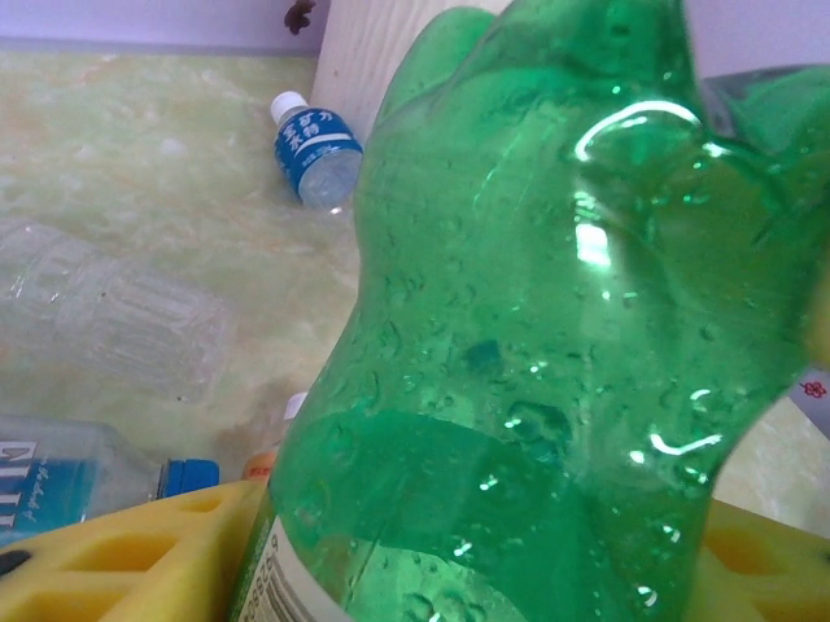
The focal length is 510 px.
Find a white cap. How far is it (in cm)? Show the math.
Location: (289, 100)
Edges: (271, 115), (301, 94)
Size in the image = √((301 - 271)² + (115 - 94)²) = 37 px
Physical size ≈ 3.0 cm
Distance = focal length · physical size / size in the image = 510 · 3.0 / 37 = 41.4 cm
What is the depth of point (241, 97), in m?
0.460
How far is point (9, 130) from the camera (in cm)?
34.0
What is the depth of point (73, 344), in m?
0.238
